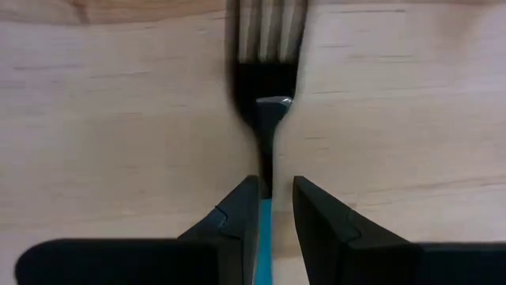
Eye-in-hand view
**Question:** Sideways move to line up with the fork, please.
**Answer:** 7 mm to the left.

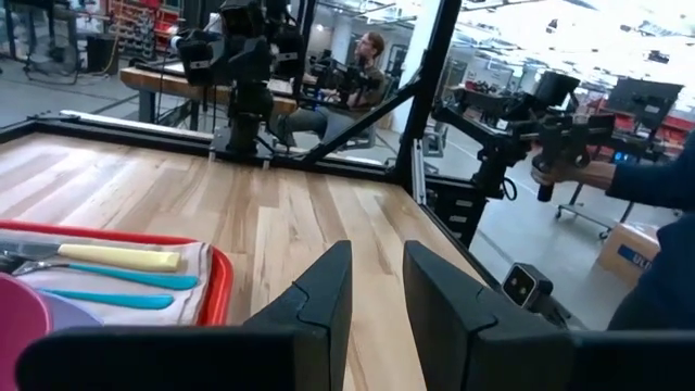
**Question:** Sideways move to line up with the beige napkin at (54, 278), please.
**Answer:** 269 mm to the left.

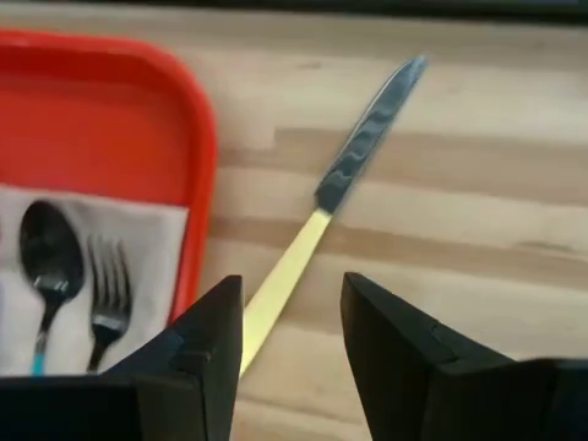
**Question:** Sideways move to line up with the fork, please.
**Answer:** 93 mm to the left.

